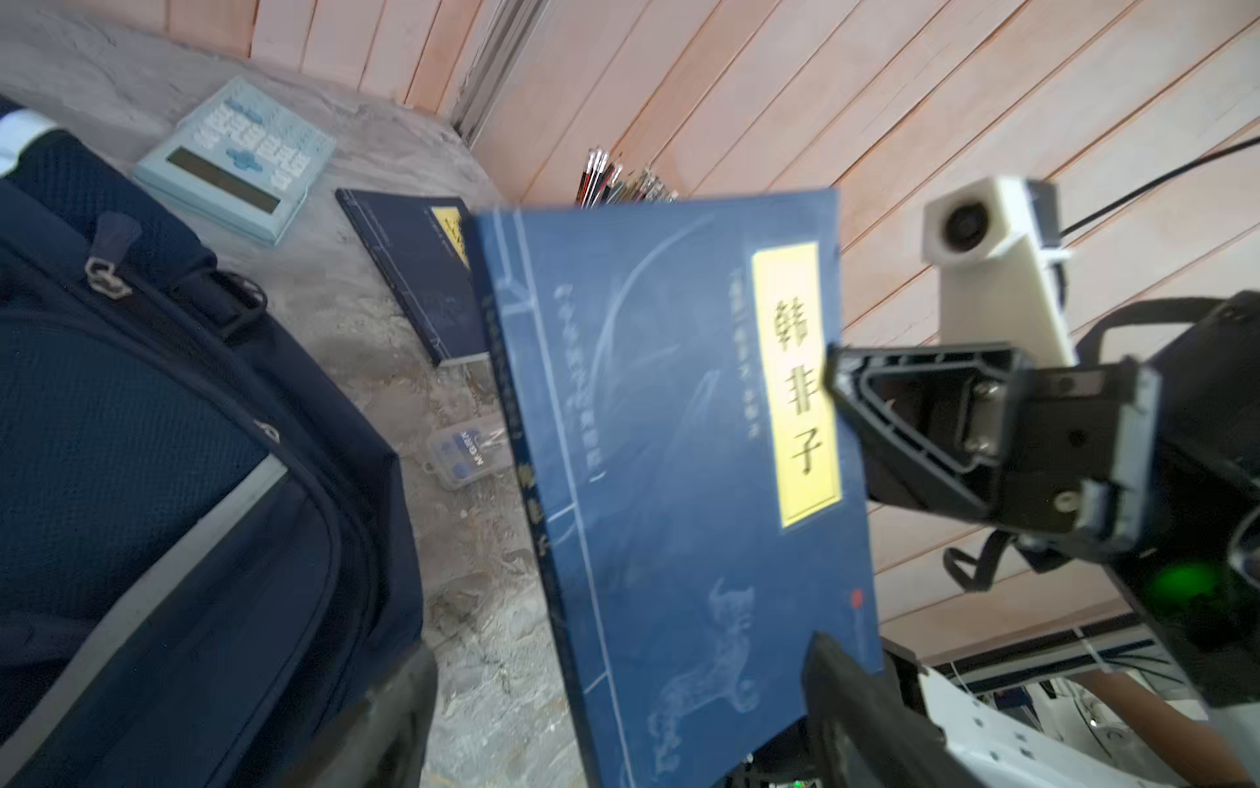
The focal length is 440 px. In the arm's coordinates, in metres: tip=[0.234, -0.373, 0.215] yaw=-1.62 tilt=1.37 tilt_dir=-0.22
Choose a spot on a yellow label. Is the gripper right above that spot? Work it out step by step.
Yellow label: pixel (800, 401)
Going straight down, the gripper lands: below the picture
Error right in the picture ~ 0.055 m
Error up in the picture ~ 0.082 m
Picture right, in the arm's axes = (cos(yaw), sin(yaw)) = (cos(-1.62), sin(-1.62)) = (-0.049, -0.999)
Picture up, in the arm's axes = (-sin(yaw), cos(yaw)) = (0.999, -0.049)
Move = error right * picture right + error up * picture up = 0.055 * (-0.049, -0.999) + 0.082 * (0.999, -0.049) = (0.079, -0.059) m
New position = tip + move = (0.234, -0.373) + (0.079, -0.059) = (0.313, -0.432) m
Distance to move = sqrt(0.079**2 + (-0.059)**2) = 0.099 m
Lined up (within 0.02 m)? 0.099 >= 0.02, so no
